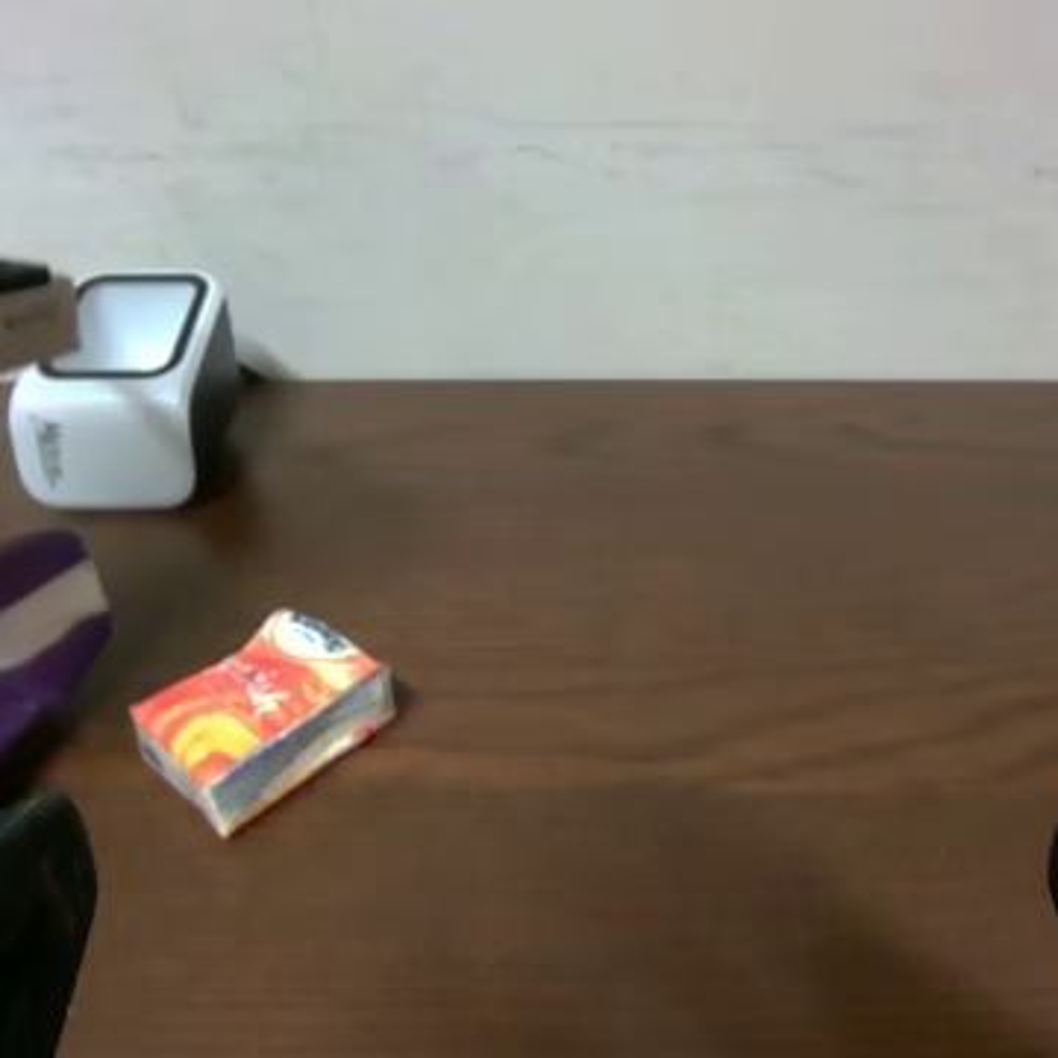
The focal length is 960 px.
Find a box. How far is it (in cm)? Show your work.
Location: (260, 718)
Opposite edges: (228, 659), (308, 775)
Span in the image = sqrt((308 - 228)^2 + (775 - 659)^2) = 141 px
True span ≈ 4.7 cm
Distance = focal length * true span / span in the image = 960 * 4.7 / 141 = 32.0 cm
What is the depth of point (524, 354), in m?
0.593
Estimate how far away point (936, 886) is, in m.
0.279
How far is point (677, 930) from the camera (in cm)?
26.8
